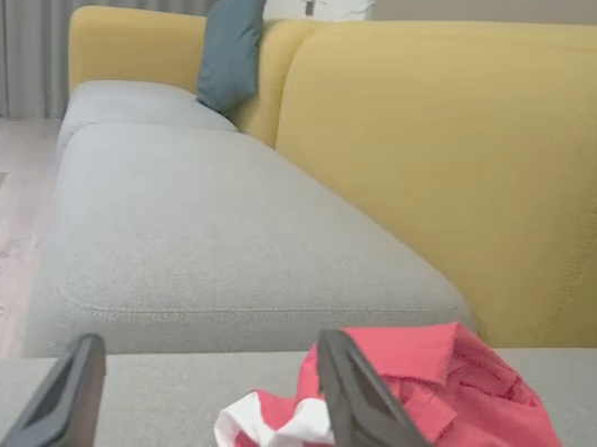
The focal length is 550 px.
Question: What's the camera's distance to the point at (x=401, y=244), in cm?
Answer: Around 88.9 cm.

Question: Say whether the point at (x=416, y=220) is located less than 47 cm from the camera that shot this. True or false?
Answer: False

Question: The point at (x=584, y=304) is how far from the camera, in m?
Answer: Maybe 0.704 m.

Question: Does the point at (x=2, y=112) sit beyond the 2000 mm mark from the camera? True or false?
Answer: True

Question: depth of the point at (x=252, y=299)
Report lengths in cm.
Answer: Roughly 62.4 cm from the viewpoint.

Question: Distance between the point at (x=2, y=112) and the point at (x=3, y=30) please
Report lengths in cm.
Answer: About 47.4 cm apart.

